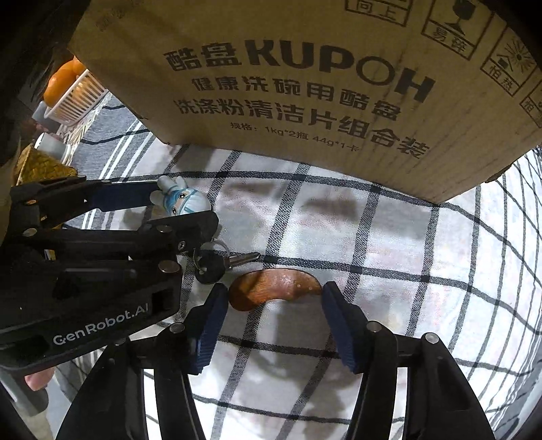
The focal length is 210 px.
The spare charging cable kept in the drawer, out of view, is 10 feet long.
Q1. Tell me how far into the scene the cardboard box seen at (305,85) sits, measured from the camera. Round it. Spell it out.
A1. six centimetres

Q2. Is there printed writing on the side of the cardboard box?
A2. Yes, there is.

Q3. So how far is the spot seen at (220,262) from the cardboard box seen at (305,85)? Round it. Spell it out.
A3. eleven centimetres

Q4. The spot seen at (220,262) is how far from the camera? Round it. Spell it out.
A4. thirteen centimetres

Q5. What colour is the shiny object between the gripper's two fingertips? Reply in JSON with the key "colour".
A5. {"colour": "copper"}

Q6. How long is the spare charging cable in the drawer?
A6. The spare charging cable is 10 feet long.

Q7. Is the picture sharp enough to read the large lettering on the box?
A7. Yes, it's fairly sharp there.

